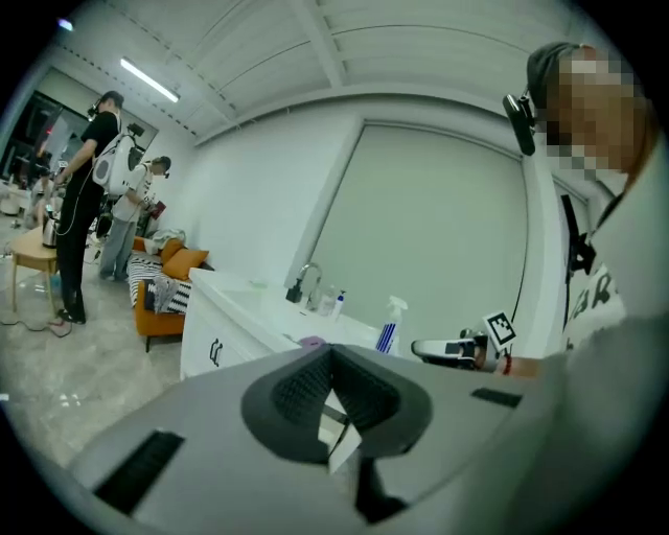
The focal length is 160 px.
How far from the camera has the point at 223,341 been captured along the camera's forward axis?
20.70 inches

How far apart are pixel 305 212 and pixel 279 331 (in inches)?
31.51

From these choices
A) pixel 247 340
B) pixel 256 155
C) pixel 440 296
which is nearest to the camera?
pixel 247 340

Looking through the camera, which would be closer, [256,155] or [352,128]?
[352,128]

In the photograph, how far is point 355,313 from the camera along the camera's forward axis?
1.05m

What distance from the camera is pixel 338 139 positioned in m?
1.12

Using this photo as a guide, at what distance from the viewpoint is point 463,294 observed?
0.86 metres

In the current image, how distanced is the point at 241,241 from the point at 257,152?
1149 millimetres

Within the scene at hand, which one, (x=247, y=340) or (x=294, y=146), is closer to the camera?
(x=247, y=340)

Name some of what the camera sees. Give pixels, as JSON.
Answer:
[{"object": "orange sofa", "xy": [157, 323]}]

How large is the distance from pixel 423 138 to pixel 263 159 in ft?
5.23

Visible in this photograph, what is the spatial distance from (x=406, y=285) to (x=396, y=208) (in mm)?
566

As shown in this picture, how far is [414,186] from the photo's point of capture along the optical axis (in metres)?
1.06

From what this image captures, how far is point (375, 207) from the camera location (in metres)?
1.12

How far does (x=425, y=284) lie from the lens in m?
0.95

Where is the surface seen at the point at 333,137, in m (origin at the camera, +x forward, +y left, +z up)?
(1.138, 0.004, 1.137)

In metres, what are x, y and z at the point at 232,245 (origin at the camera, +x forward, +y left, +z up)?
(1.281, 0.926, 0.210)

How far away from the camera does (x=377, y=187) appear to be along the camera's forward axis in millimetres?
1142
